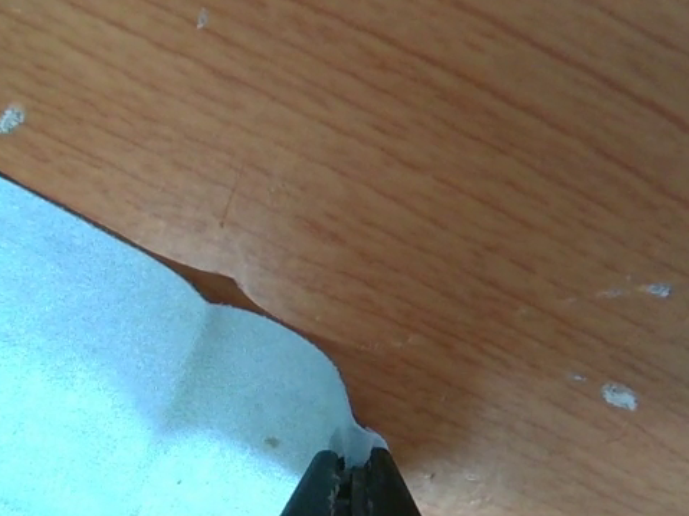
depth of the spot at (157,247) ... 8.9cm
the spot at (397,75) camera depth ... 7.8cm
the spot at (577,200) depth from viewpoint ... 8.0cm
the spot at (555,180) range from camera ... 8.0cm
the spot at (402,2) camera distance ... 7.5cm
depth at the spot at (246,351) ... 9.0cm
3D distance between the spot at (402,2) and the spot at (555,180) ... 3.2cm
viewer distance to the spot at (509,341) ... 8.7cm
